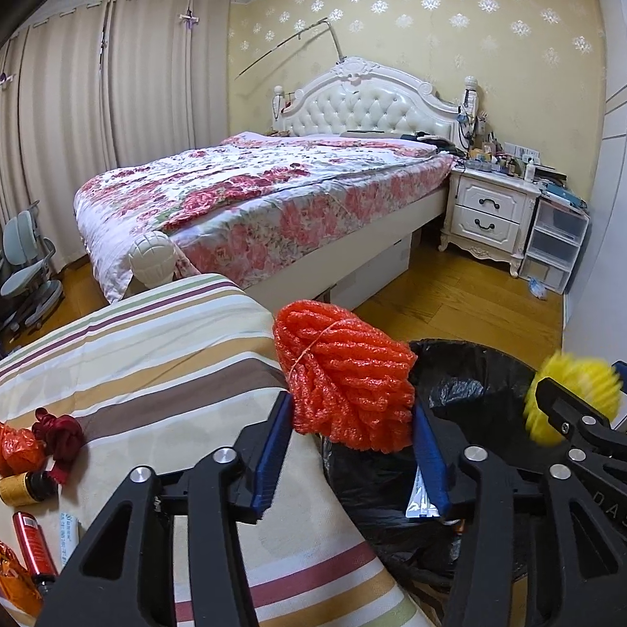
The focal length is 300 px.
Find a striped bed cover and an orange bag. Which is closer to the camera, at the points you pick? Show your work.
Striped bed cover: pixel (161, 376), depth ≈ 20.0 cm
Orange bag: pixel (346, 371), depth ≈ 11.2 cm
Comparison: 11.2 < 20.0
Answer: orange bag
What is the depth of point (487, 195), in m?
1.415
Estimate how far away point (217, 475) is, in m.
0.067
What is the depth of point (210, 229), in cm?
54.6
